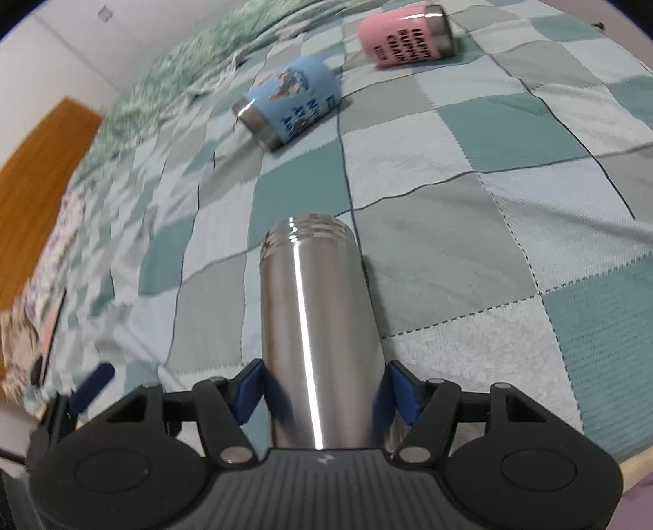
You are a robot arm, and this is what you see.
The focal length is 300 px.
Question: Which is the closer of the two, the surface at column 149, row 336 or the tall steel cup located at column 316, row 326?
Answer: the tall steel cup located at column 316, row 326

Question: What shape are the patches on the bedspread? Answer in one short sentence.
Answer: The patches are square or rectangular.

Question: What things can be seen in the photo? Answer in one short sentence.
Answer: A plain steel tumbler, a blue can-shaped holder, a pink can-shaped holder, a patchwork quilt and a black and blue gripper are in view.

Question: i need the depth for the surface at column 130, row 162
Report lengths in centimeters. A rough figure will do.
Answer: 74 cm

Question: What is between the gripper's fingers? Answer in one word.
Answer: Tumbler

